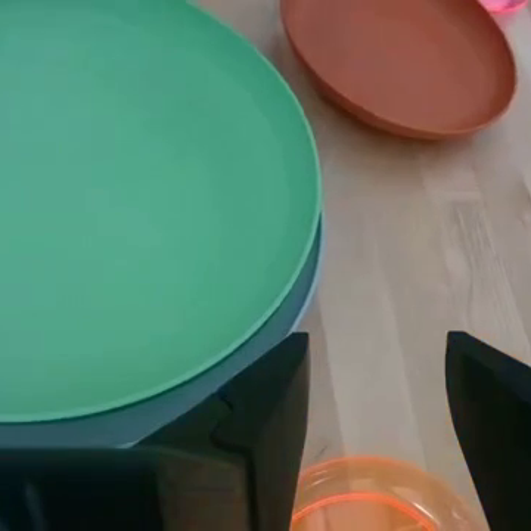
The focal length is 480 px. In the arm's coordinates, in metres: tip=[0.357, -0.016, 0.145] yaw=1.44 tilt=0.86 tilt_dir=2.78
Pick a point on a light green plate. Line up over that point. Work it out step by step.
Light green plate: pixel (89, 185)
Spot straight below the gripper: (275, 434)
Offset right in the picture: about -0.107 m
Offset up in the picture: about 0.118 m
Picture right, in the arm's axes = (cos(yaw), sin(yaw)) = (cos(1.44), sin(1.44)) = (0.130, 0.991)
Picture up, in the arm's axes = (-sin(yaw), cos(yaw)) = (-0.991, 0.130)
Move = offset right * picture right + offset up * picture up = -0.107 * (0.130, 0.991) + 0.118 * (-0.991, 0.130) = (-0.131, -0.091) m
New position = tip + move = (0.357, -0.016) + (-0.131, -0.091) = (0.226, -0.107) m
Distance to move = sqrt((-0.131)^2 + (-0.091)^2) = 0.160 m
Lined up to begin with (within 0.02 m)? 0.160 >= 0.02, so no
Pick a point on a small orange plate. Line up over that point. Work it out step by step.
Small orange plate: pixel (407, 59)
Spot straight below the gripper: (275, 434)
Offset right in the picture: about 0.093 m
Offset up in the picture: about 0.298 m
Picture right, in the arm's axes = (cos(yaw), sin(yaw)) = (cos(1.44), sin(1.44)) = (0.130, 0.991)
Picture up, in the arm's axes = (-sin(yaw), cos(yaw)) = (-0.991, 0.130)
Move = offset right * picture right + offset up * picture up = 0.093 * (0.130, 0.991) + 0.298 * (-0.991, 0.130) = (-0.283, 0.131) m
New position = tip + move = (0.357, -0.016) + (-0.283, 0.131) = (0.074, 0.115) m
Distance to move = sqrt((-0.283)^2 + 0.131^2) = 0.312 m
Lined up to begin with (within 0.02 m)? 0.312 >= 0.02, so no
